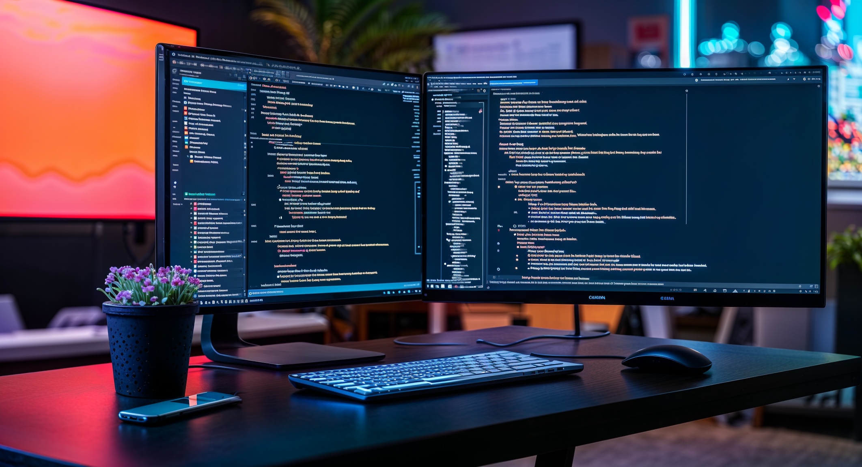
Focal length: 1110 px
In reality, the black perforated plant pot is 0.12 m wide.
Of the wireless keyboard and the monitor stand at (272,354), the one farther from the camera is the monitor stand.
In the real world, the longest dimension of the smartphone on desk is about 0.14 m.
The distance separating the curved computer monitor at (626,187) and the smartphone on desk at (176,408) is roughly 0.79 m.
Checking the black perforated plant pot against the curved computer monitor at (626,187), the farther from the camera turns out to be the curved computer monitor.
